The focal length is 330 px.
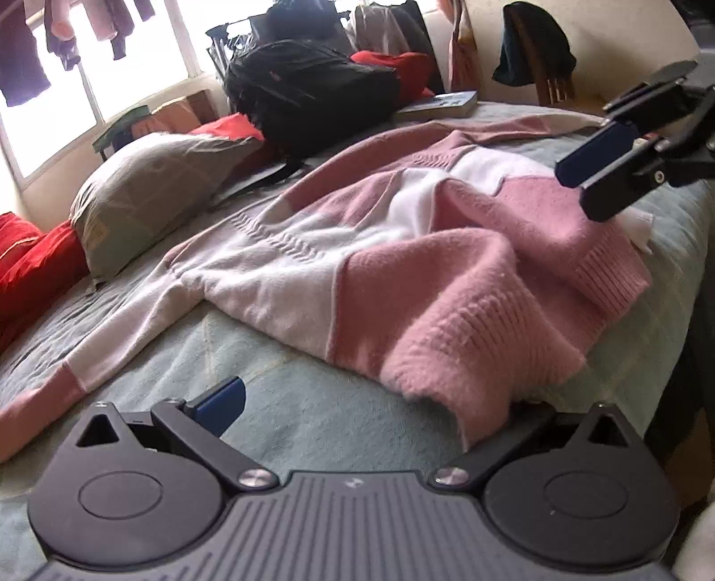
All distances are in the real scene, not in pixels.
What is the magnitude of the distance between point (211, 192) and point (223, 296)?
0.440 m

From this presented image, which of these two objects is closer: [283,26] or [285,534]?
[285,534]

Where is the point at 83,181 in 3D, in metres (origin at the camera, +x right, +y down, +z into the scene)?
(-1.892, -0.838, 1.636)

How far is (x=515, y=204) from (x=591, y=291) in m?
0.092

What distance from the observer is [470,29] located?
1.436 metres

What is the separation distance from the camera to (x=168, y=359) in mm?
249

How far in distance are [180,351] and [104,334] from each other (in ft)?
0.374

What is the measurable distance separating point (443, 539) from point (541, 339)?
9.0 centimetres

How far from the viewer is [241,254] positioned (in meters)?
0.325

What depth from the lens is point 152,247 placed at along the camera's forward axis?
1.792 feet

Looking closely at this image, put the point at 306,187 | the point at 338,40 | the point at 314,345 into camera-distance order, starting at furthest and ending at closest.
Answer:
the point at 338,40 > the point at 306,187 > the point at 314,345

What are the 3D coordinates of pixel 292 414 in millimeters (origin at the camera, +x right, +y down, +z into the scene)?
(-34, 63, 175)

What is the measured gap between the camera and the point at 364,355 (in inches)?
7.23

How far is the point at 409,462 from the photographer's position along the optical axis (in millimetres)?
137

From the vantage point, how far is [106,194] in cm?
54.7

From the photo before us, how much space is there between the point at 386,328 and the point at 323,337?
42mm

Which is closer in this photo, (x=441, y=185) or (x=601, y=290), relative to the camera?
(x=601, y=290)

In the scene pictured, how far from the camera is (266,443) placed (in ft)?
0.534

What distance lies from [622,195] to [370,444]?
160 millimetres

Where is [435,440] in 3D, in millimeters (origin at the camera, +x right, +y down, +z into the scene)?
(38, 65, 142)

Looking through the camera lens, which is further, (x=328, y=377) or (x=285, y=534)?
(x=328, y=377)

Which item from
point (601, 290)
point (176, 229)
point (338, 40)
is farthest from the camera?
point (338, 40)

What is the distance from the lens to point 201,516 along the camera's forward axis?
0.151ft
